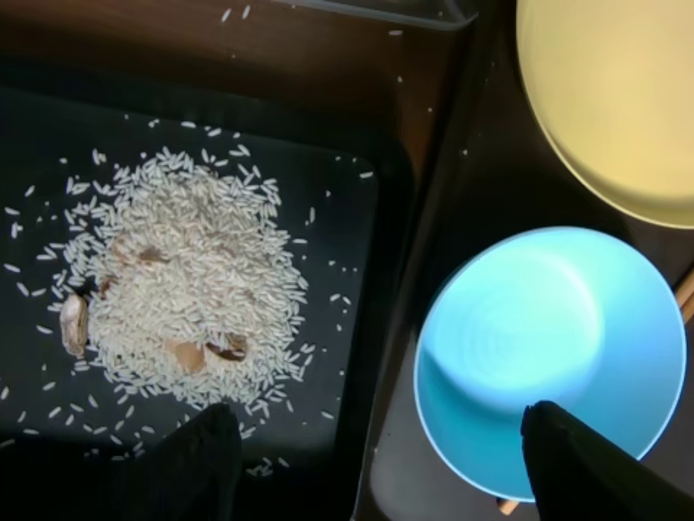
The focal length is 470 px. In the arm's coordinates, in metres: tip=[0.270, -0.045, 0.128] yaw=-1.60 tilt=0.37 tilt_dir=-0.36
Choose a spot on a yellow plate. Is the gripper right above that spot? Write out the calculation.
Yellow plate: at (681, 87)
Where the gripper would land: (340, 301)
Error right in the picture ≈ 0.171 m
Error up in the picture ≈ 0.108 m
Picture right, in the arm's axes = (cos(yaw), sin(yaw)) = (cos(-1.60), sin(-1.60)) = (-0.029, -1.000)
Picture up, in the arm's axes = (-sin(yaw), cos(yaw)) = (1.000, -0.029)
Move = error right · picture right + error up · picture up = 0.171 · (-0.029, -1.000) + 0.108 · (1.000, -0.029) = (0.103, -0.174) m
New position = tip + move = (0.270, -0.045) + (0.103, -0.174) = (0.373, -0.219) m
Length of the move = √(0.103² + (-0.174)²) = 0.202 m
Lined up (within 0.02 m)? 0.202 ≥ 0.02, so no
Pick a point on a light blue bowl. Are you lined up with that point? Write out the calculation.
Light blue bowl: at (553, 327)
Where the gripper would land: (340, 301)
Error right in the picture ≈ 0.108 m
Error up in the picture ≈ -0.014 m
Picture right, in the arm's axes = (cos(yaw), sin(yaw)) = (cos(-1.60), sin(-1.60)) = (-0.029, -1.000)
Picture up, in the arm's axes = (-sin(yaw), cos(yaw)) = (1.000, -0.029)
Move = error right · picture right + error up · picture up = 0.108 · (-0.029, -1.000) + (-0.014) · (1.000, -0.029) = (-0.017, -0.108) m
New position = tip + move = (0.270, -0.045) + (-0.017, -0.108) = (0.253, -0.153) m
Length of the move = √((-0.017)² + (-0.108)²) = 0.109 m
Lined up (within 0.02 m)? 0.109 ≥ 0.02, so no
